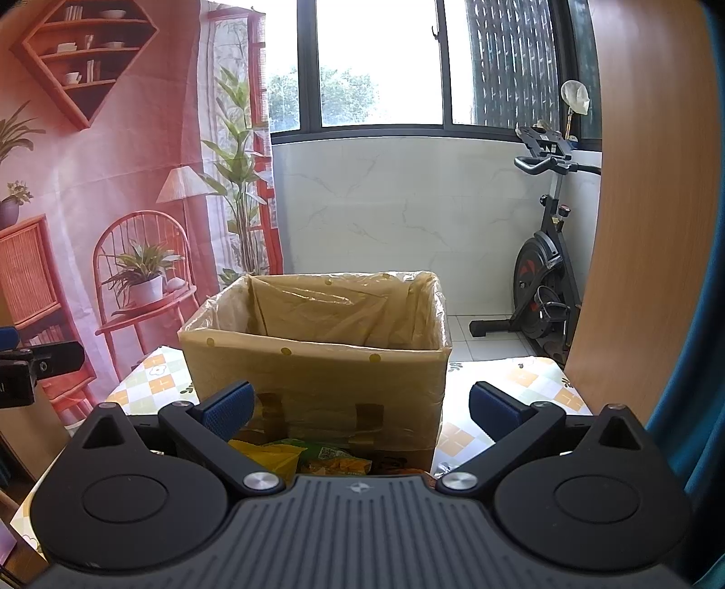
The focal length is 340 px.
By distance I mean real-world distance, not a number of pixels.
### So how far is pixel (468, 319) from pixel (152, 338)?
~162.2 cm

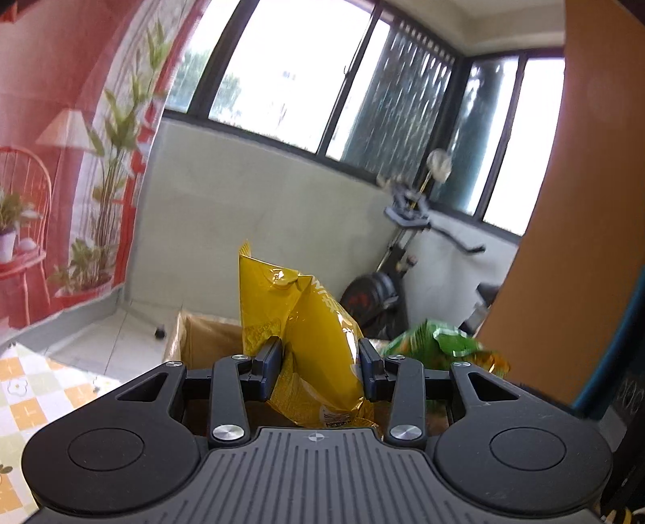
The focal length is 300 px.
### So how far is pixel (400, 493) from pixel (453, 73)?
~253.5 cm

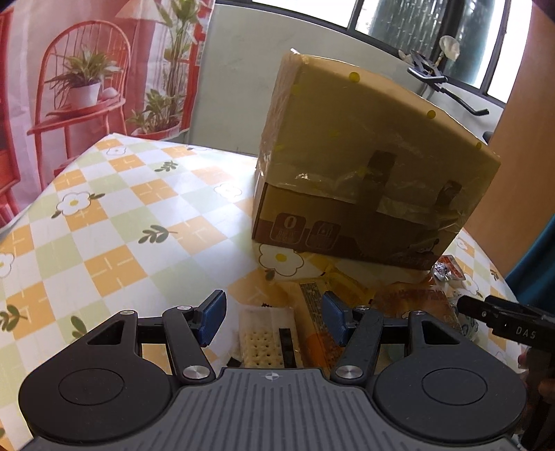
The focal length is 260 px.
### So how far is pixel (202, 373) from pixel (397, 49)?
~213.4 cm

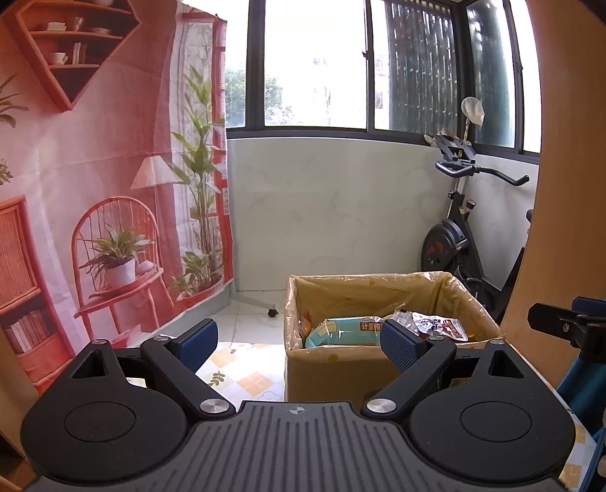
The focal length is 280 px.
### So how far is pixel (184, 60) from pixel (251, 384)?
~134.9 cm

